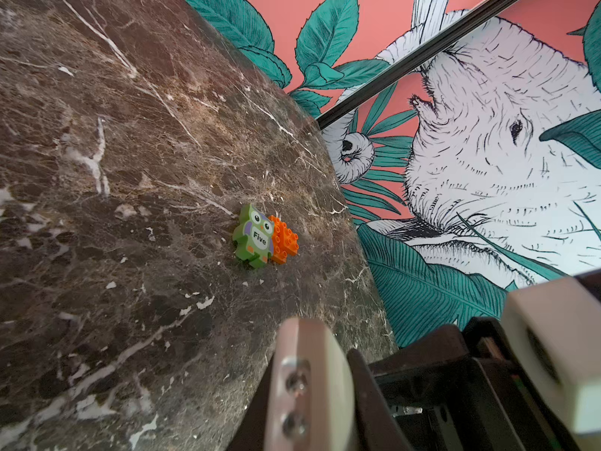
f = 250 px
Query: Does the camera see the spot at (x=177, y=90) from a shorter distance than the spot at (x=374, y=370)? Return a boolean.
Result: False
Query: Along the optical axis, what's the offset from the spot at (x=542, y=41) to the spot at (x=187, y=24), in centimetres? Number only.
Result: -18.6
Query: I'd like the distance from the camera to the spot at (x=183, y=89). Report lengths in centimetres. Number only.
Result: 33.7
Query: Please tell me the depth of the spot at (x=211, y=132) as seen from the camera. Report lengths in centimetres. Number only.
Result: 35.1
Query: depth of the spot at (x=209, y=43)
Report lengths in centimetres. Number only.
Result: 43.5
